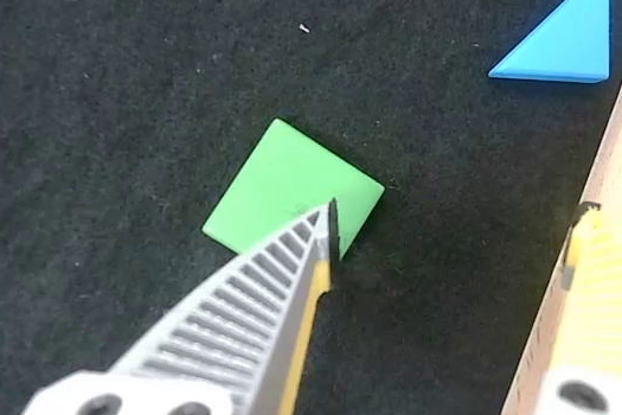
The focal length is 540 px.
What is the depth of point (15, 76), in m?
0.145
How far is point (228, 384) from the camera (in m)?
0.078
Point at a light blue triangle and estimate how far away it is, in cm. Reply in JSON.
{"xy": [566, 49], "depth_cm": 15.8}
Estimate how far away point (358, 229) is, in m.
0.145
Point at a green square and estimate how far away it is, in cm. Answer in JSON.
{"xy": [289, 174], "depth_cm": 14.4}
